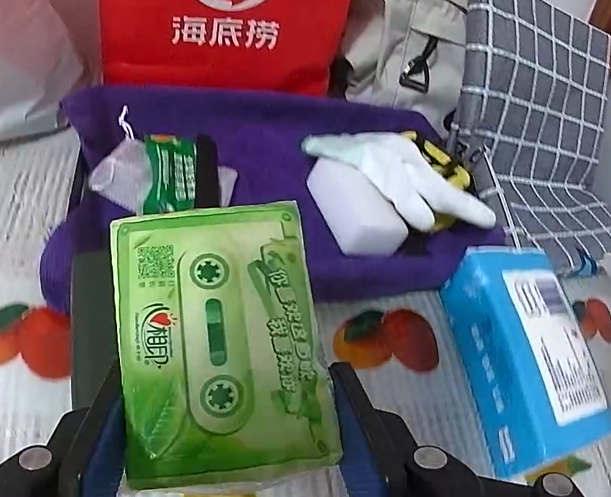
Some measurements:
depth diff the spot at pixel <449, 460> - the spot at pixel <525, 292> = -0.216 m
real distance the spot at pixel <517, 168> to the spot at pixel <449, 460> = 0.460 m
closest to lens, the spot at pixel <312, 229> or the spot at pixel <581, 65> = the spot at pixel <312, 229>
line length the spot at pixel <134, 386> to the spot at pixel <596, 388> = 0.305 m
